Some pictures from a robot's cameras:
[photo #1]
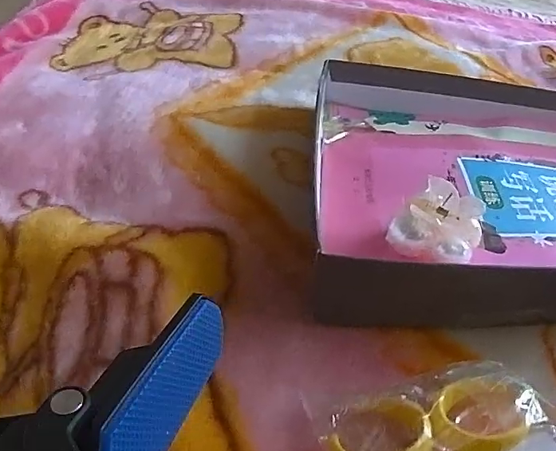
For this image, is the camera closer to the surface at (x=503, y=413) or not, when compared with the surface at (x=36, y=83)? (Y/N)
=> Y
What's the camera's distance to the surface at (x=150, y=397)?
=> 86 mm
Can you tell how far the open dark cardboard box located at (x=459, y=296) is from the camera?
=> 192 mm
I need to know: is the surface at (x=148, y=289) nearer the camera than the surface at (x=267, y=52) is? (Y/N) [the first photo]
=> Y
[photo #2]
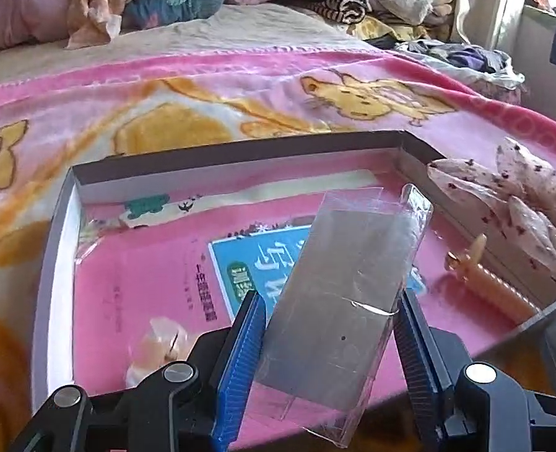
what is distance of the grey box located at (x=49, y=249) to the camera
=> 192 mm
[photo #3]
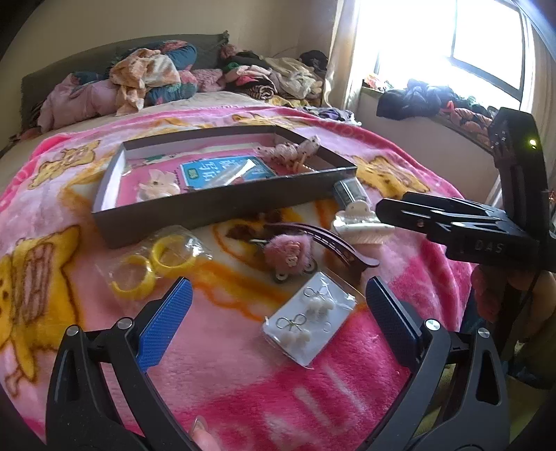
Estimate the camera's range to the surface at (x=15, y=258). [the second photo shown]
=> 226 mm
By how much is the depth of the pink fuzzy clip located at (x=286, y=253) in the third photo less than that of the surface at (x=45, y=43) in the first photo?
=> 310 mm
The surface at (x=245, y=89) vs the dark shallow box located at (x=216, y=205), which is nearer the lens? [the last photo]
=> the dark shallow box located at (x=216, y=205)
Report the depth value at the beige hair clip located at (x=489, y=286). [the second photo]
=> 210 mm
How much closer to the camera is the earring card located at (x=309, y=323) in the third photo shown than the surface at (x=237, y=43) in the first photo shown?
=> 344 mm
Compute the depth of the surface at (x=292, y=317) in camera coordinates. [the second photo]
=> 115 mm
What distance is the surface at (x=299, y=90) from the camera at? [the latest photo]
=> 1540 mm
